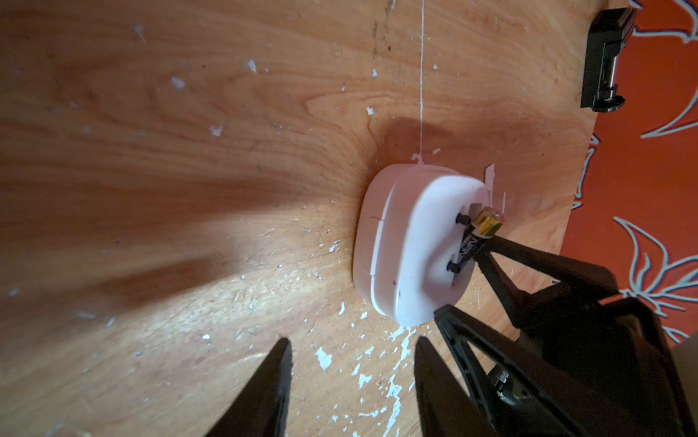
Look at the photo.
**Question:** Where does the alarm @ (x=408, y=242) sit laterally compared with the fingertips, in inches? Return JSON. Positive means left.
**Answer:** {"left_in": -1.1}

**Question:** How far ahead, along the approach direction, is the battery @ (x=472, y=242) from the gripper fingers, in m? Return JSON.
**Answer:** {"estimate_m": 0.070}

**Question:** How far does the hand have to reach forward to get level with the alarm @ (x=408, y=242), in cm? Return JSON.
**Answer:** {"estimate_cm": 4.6}

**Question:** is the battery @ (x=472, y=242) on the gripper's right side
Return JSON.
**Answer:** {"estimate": true}

